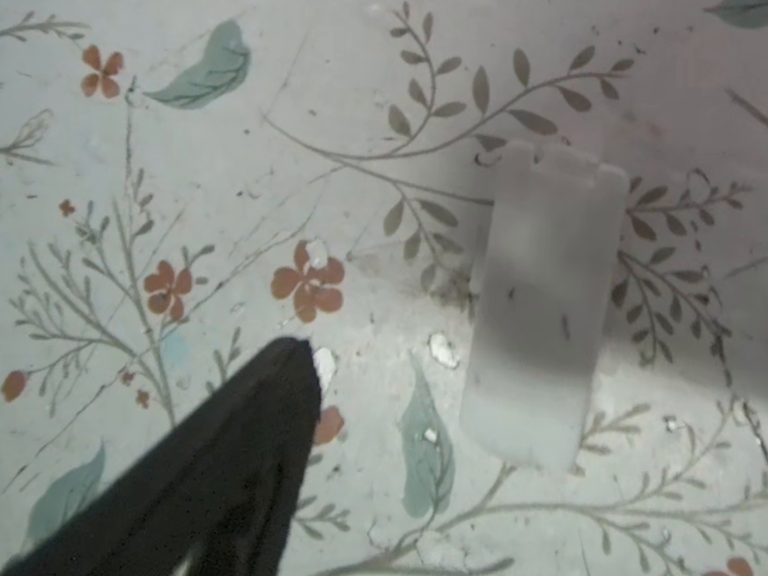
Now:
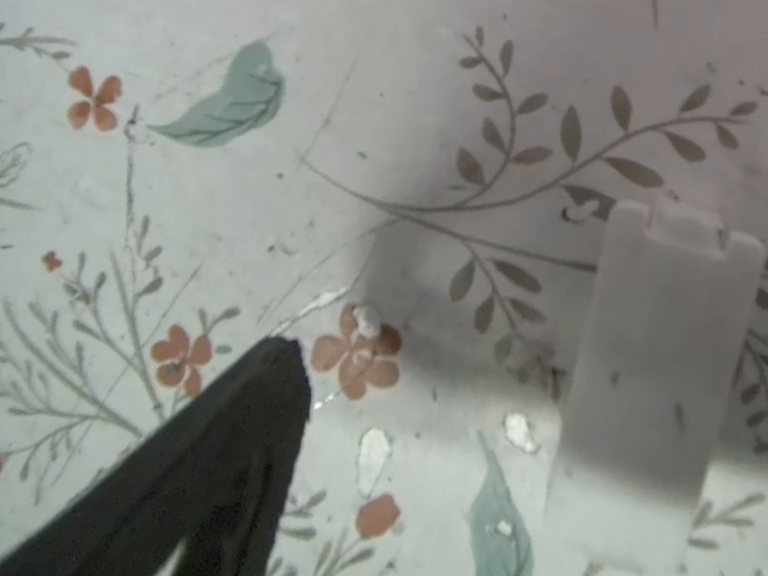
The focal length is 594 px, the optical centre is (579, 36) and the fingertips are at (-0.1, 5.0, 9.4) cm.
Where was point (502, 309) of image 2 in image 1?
[427, 242]
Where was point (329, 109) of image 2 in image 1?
[286, 75]
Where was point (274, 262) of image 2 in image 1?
[242, 205]
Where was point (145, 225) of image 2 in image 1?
[140, 176]
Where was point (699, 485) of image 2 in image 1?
[589, 393]
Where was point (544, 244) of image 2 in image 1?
[460, 185]
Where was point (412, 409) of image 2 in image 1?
[354, 331]
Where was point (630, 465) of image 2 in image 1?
[525, 371]
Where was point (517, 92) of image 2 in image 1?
[436, 56]
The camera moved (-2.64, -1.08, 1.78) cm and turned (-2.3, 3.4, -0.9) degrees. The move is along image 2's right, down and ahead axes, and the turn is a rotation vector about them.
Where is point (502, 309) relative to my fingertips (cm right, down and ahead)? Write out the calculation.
Same point in image 1: (427, 242)
Lens distortion: small
Corrected for the turn = (427, 242) rotated by (2.3, -3.4, 0.9) degrees = (388, 216)
Disparity in x = 388 - 502 = -114 px
Pixels from centre = 388 - 579 = -191 px
Depth = (focal length · move right - pixels from centre · move ahead) / disparity = (594 · (-2.64) - (-191) · 1.78) / (-114) = (-1568.16 - (-339.98)) / (-114) = -1228.18 / (-114) = 10.8 cm
Right of the camera ≈ -1.4 cm
Down from the camera ≈ 4.7 cm
From the fingertips = (right, down, depth) - fingertips = (-1.4, 4.7, 10.8) - (-0.1, 5.0, 9.4) = (-1.3, -0.3, 1.4) cm
Between the fingers? maybe
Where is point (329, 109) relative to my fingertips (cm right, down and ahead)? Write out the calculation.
Same point in image 1: (286, 75)
Lens distortion: small
Corrected for the turn = (286, 75) rotated by (2.3, -3.4, 0.9) degrees = (241, 47)
Disparity in x = 241 - 329 = -88 px
Pixels from centre = 241 - 579 = -338 px
Depth = (focal length · move right - pixels from centre · move ahead) / disparity = (594 · (-2.64) - (-338) · 1.78) / (-88) = (-1568.16 - (-601.64)) / (-88) = -966.52 / (-88) = 11.0 cm
Right of the camera = (x - centre x) · depth / focal length = (329 - 579) · 11.0 / 594 = -4.6 cm
Down from the camera = (y - centre y) · depth / focal length = (109 - 36) · 11.0 / 594 = 1.4 cm
From the fingertips = (right, down, depth) - fingertips = (-4.6, 1.4, 11.0) - (-0.1, 5.0, 9.4) = (-4.5, -3.6, 1.6) cm
Between the fingers? no
